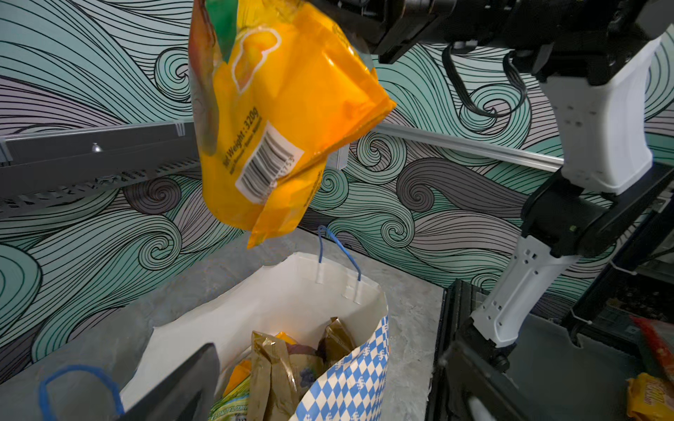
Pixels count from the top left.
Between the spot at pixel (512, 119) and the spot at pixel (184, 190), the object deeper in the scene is the spot at pixel (184, 190).
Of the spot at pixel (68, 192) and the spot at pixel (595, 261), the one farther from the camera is the spot at pixel (595, 261).
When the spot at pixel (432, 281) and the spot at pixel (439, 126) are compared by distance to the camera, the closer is the spot at pixel (439, 126).
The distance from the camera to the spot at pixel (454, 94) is 61 centimetres.
